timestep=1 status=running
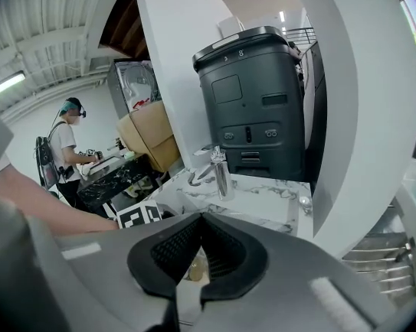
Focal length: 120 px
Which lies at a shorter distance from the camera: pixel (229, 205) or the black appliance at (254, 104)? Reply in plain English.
The nearer to the camera, of pixel (229, 205) and the black appliance at (254, 104), is pixel (229, 205).
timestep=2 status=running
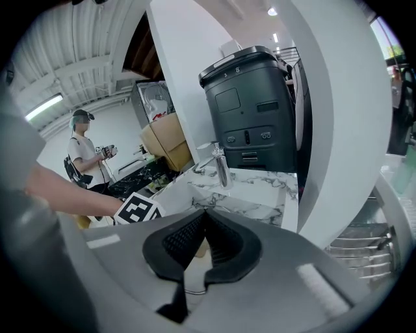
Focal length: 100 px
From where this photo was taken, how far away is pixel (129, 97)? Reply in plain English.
The distance between the lens and pixel (129, 97) is 2.123 metres.
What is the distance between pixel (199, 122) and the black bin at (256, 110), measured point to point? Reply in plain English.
Pixel (199, 122) and the black bin at (256, 110) sit about 0.492 metres from each other.
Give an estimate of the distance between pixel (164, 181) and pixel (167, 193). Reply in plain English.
The real-world distance between pixel (164, 181) and pixel (167, 193) is approximately 1.035 metres.
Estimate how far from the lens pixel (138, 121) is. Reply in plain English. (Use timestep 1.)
The camera sees pixel (138, 121) at a depth of 0.591 metres.
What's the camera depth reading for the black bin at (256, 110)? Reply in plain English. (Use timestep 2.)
The distance from the camera to the black bin at (256, 110) is 0.476 metres.
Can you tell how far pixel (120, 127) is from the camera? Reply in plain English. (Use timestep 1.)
The distance between the lens and pixel (120, 127) is 0.750 metres.
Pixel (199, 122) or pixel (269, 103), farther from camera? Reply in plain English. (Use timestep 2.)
For pixel (199, 122) versus pixel (269, 103), the deeper object is pixel (199, 122).
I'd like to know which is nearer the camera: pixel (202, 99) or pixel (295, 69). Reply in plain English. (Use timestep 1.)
In the depth comparison of pixel (202, 99) and pixel (295, 69), the closer one is pixel (295, 69).
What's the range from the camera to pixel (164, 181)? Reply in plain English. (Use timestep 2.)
The image puts pixel (164, 181) at a depth of 1.316 metres.
